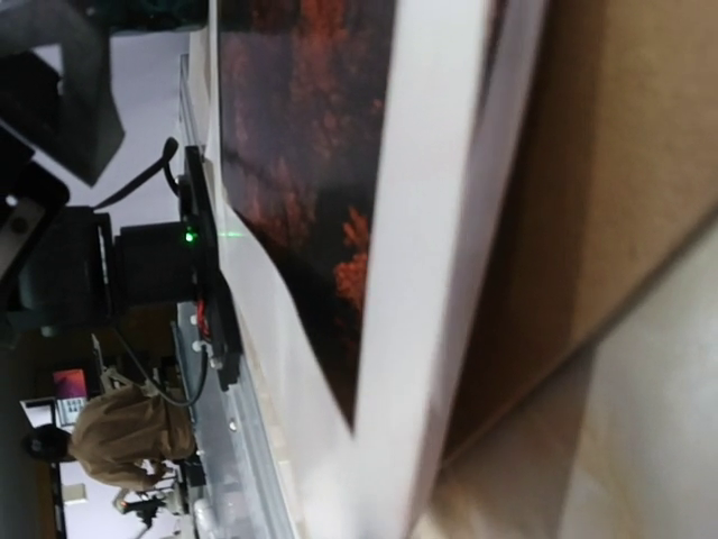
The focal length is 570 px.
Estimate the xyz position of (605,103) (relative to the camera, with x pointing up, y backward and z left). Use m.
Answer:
(0.020, -0.064, -0.030)

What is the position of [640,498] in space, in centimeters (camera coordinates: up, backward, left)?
(-3.1, -7.1, -3.9)

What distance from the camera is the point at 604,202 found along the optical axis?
0.067m

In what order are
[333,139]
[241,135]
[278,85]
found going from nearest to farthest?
[333,139]
[278,85]
[241,135]

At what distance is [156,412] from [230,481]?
2.405 metres

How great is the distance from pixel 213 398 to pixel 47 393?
3.423m

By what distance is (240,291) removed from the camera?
303mm

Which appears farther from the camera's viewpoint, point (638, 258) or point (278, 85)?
point (278, 85)

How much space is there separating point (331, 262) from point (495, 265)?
0.258 feet

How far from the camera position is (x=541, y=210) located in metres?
0.078

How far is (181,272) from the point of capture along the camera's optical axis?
405 mm

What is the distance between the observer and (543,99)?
0.241ft

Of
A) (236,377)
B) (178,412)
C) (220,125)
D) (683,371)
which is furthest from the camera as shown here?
(178,412)

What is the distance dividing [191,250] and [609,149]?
373 millimetres

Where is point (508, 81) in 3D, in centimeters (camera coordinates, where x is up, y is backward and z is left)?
(2.5, -7.1, -2.0)

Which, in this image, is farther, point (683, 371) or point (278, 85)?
point (278, 85)

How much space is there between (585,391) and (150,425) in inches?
111.21

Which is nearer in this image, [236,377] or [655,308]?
[655,308]

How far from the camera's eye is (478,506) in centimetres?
11.0

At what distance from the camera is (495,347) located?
0.091 metres

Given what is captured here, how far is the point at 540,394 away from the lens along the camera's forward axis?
8.8cm

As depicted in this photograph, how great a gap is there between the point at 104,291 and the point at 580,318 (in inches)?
14.55

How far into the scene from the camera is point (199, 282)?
41.0 centimetres
